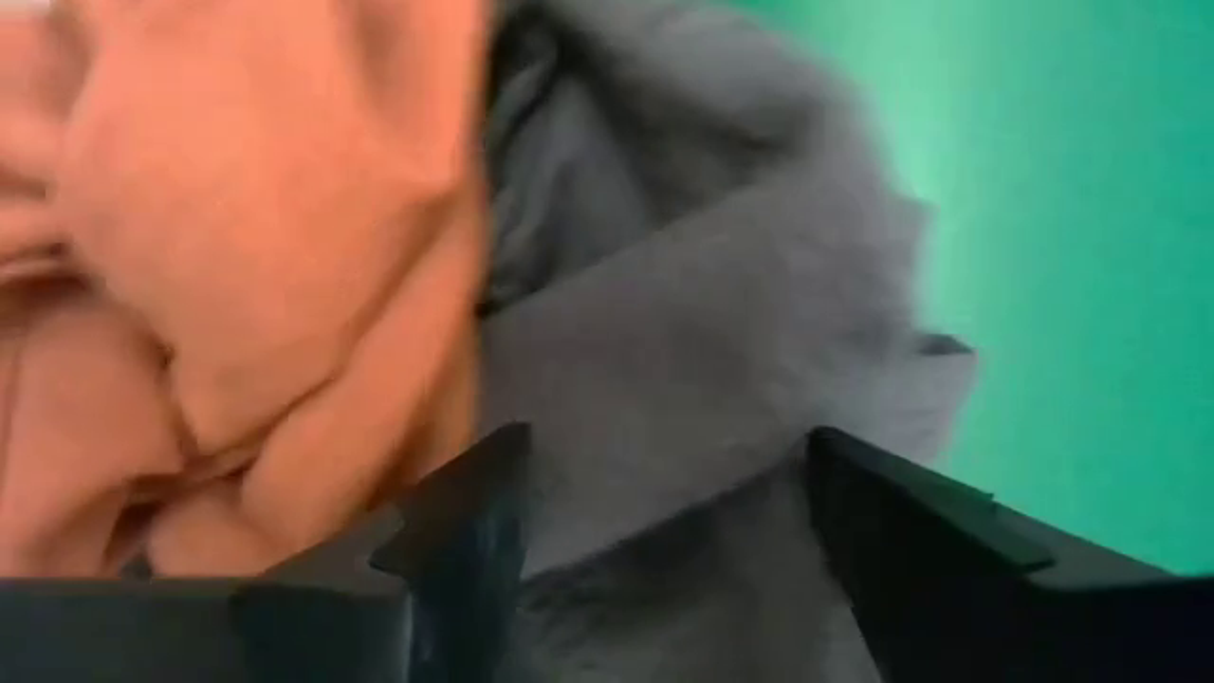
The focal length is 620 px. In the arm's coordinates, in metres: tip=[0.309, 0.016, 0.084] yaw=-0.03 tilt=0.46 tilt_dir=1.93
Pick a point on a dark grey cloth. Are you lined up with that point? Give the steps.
Dark grey cloth: pixel (702, 331)
Where the gripper would land: (673, 450)
Offset right in the image ≈ 0.005 m
Offset up in the image ≈ 0.021 m
Image right, in the arm's axes = (cos(yaw), sin(yaw)) = (cos(-0.03), sin(-0.03)) = (1.000, -0.030)
Image up, in the arm's axes = (-sin(yaw), cos(yaw)) = (0.030, 1.000)
Move = offset right · image right + offset up · image up = 0.005 · (1.000, -0.030) + 0.021 · (0.030, 1.000) = (0.006, 0.021) m
New position = tip + move = (0.309, 0.016) + (0.006, 0.021) = (0.315, 0.037) m
Distance to move = √(0.006² + 0.021²) = 0.022 m
Lined up (within 0.02 m)? 0.022 ≥ 0.02, so no
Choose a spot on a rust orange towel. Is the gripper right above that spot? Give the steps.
Rust orange towel: pixel (241, 202)
Where the gripper would land: (673, 450)
Offset right in the image ≈ -0.059 m
Offset up in the image ≈ 0.038 m
Image right, in the arm's axes = (cos(yaw), sin(yaw)) = (cos(-0.03), sin(-0.03)) = (1.000, -0.030)
Image up, in the arm's axes = (-sin(yaw), cos(yaw)) = (0.030, 1.000)
Move = offset right · image right + offset up · image up = -0.059 · (1.000, -0.030) + 0.038 · (0.030, 1.000) = (-0.058, 0.040) m
New position = tip + move = (0.309, 0.016) + (-0.058, 0.040) = (0.251, 0.056) m
Distance to move = √((-0.058)² + 0.040²) = 0.070 m
Lined up (within 0.02 m)? 0.070 ≥ 0.02, so no
